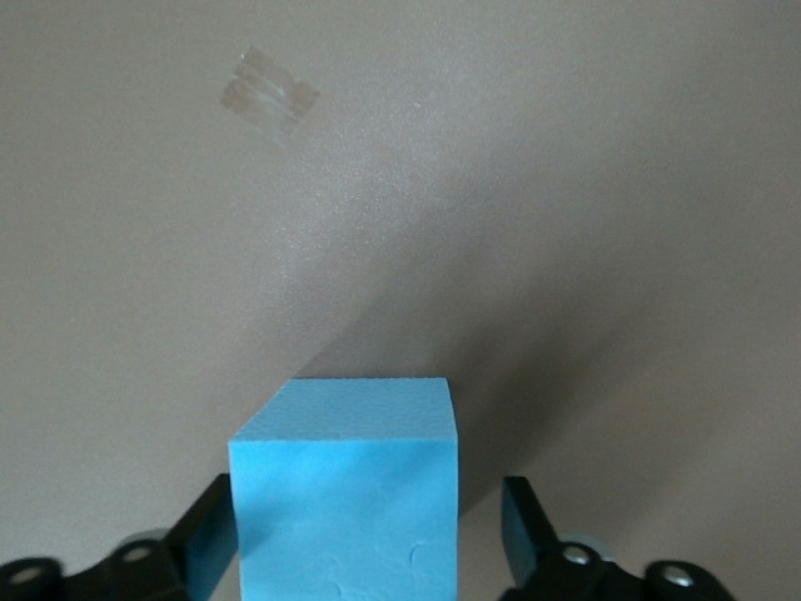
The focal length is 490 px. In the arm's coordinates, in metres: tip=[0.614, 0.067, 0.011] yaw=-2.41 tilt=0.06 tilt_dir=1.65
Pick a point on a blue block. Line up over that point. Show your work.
Blue block: at (346, 501)
Spot straight below the gripper: (373, 489)
Gap right in the picture ≈ -0.003 m
Gap up in the picture ≈ 0.018 m (measured parallel to the ground, though from here the point appears below the landing spot)
Picture right, in the arm's axes = (cos(yaw), sin(yaw)) = (cos(-2.41), sin(-2.41)) = (-0.744, -0.668)
Picture up, in the arm's axes = (-sin(yaw), cos(yaw)) = (0.668, -0.744)
Move = gap right × picture right + gap up × picture up = -0.003 × (-0.744, -0.668) + 0.018 × (0.668, -0.744) = (0.014, -0.011) m
Goal = tip + move = (0.614, 0.067) + (0.014, -0.011) = (0.628, 0.056) m
Distance to move = √(0.014² + (-0.011)²) = 0.018 m
Lined up before moving (within 0.02 m)? 0.018 < 0.02, so yes
